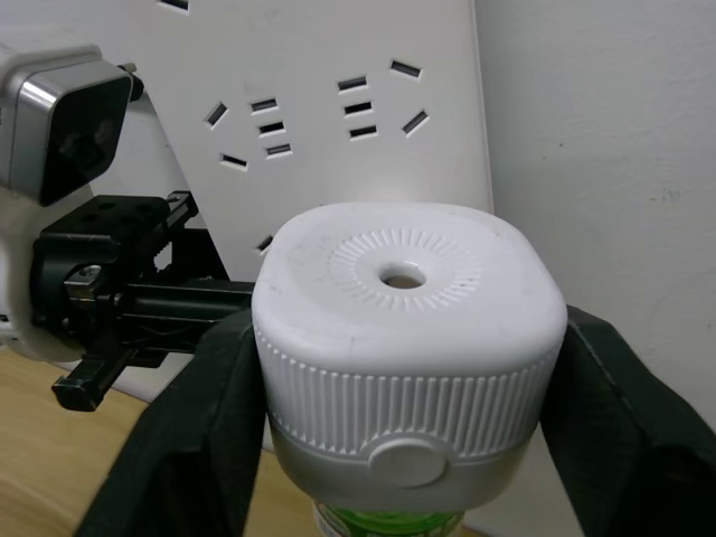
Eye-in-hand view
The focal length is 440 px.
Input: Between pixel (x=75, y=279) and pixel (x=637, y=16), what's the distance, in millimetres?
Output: Roughly 197 mm in a straight line.
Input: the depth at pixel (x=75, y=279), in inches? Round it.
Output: Somewhere near 5 in.
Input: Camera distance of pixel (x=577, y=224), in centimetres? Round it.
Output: Pixel (x=577, y=224) sits about 19 cm away.
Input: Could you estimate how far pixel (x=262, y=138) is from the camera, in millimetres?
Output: Estimated at 123 mm.
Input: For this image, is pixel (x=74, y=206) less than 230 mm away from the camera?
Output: yes
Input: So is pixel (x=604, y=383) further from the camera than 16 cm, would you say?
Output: no
